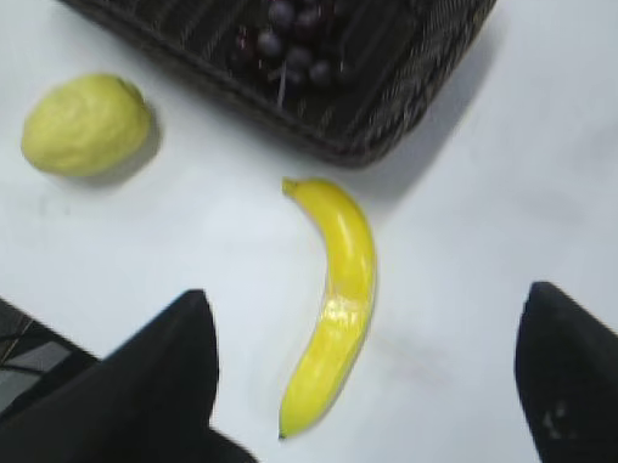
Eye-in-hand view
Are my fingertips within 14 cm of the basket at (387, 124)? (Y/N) N
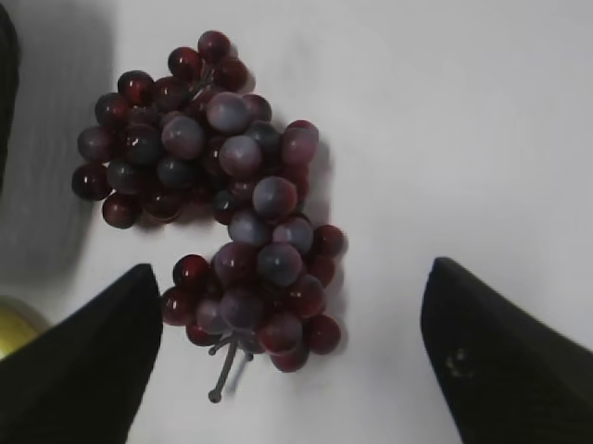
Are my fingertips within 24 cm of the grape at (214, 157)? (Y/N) Y
